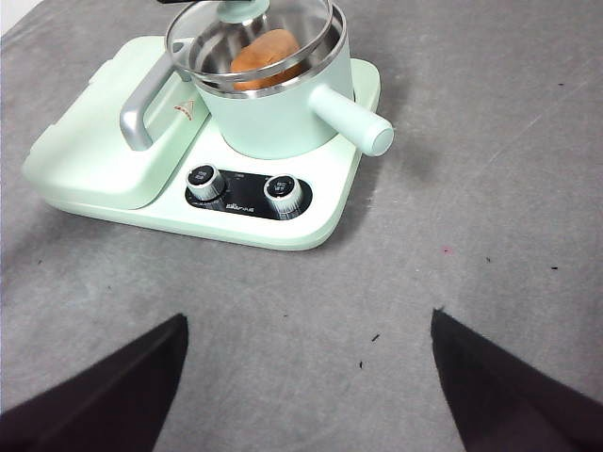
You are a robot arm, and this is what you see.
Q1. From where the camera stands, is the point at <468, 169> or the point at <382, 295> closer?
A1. the point at <382, 295>

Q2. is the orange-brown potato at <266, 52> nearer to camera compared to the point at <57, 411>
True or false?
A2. false

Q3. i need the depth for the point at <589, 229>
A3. 38.4 cm

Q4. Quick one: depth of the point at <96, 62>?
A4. 73.6 cm

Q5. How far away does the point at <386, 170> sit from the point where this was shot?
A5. 47.1 cm

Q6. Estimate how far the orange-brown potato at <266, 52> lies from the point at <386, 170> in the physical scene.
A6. 17.8 cm

